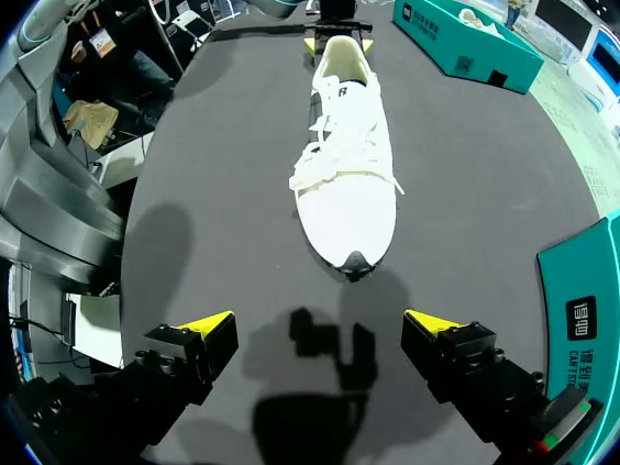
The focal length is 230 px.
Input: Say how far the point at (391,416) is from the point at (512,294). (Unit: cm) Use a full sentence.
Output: The straight-line distance between the point at (391,416) and the point at (512,294) is 21.0 centimetres.
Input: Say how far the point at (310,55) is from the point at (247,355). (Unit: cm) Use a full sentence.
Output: The straight-line distance between the point at (310,55) and the point at (247,355) is 55.1 centimetres.
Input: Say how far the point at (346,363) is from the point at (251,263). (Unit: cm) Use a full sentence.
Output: The straight-line distance between the point at (346,363) and the point at (251,263) is 15.0 centimetres.
